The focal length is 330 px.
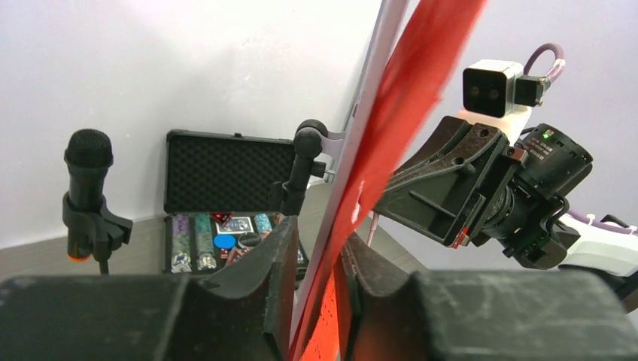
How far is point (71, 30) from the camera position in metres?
0.57

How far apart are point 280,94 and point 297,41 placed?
0.488ft

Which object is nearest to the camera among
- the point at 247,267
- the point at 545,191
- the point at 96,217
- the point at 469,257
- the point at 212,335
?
the point at 212,335

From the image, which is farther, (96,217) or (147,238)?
(147,238)

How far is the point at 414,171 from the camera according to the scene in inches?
9.95

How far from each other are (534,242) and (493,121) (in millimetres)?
146

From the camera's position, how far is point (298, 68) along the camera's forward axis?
919mm

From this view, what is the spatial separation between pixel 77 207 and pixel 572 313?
527 mm

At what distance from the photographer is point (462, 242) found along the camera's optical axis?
26.2 centimetres

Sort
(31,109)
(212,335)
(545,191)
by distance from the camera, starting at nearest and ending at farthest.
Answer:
(212,335), (545,191), (31,109)

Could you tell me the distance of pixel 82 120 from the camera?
655 mm

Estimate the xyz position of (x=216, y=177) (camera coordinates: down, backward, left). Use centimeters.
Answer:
(-1.1, -85.1, 26.9)

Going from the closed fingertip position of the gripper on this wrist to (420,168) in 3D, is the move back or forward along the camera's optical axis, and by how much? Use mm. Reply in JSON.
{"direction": "forward", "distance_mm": 107}

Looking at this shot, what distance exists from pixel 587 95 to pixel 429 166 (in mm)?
694

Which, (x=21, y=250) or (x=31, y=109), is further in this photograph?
(x=21, y=250)

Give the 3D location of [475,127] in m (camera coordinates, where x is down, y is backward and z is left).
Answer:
(-0.044, -0.266, -0.128)

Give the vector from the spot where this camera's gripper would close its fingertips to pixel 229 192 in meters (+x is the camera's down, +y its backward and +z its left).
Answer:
(0.011, -0.730, 0.238)

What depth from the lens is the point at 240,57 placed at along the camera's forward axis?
0.80 m

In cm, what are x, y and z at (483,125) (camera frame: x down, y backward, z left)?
(-4.5, -26.2, -13.3)

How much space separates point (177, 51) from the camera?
2.289 ft

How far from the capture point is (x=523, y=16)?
77.3 centimetres

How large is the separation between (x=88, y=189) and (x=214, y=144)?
1.394 ft

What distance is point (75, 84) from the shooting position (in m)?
0.62

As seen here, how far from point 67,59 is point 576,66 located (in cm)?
104.0

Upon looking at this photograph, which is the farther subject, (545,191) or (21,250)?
(21,250)

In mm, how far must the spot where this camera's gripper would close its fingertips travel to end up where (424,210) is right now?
140

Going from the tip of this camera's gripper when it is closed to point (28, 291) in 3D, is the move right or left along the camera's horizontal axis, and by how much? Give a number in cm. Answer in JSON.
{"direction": "left", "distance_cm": 2.6}
